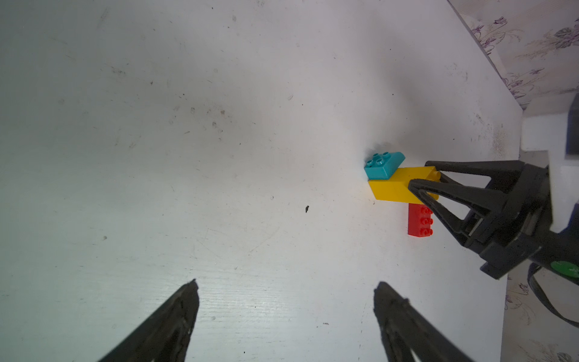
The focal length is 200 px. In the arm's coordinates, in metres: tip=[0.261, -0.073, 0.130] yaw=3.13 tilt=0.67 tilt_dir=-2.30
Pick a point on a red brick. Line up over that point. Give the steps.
Red brick: pixel (418, 220)
Spot straight below the gripper: (228, 233)
Offset right in the image ≈ 0.302 m
Offset up in the image ≈ -0.010 m (measured parallel to the ground, though from here the point appears above the landing spot)
Image right, in the arm's axes = (cos(yaw), sin(yaw)) = (cos(3.13), sin(3.13)) = (-1.000, 0.012)
Image up, in the arm's axes = (-sin(yaw), cos(yaw)) = (-0.012, -1.000)
Move = offset right × image right + offset up × image up = 0.302 × (-1.000, 0.012) + (-0.010) × (-0.012, -1.000) = (-0.302, 0.014) m
Target = tip + move = (0.261, -0.073) + (-0.302, 0.014) = (-0.041, -0.059) m
Length of the move = √((-0.302)² + 0.014²) = 0.302 m
Lined up already (within 0.02 m)? 0.302 ≥ 0.02, so no
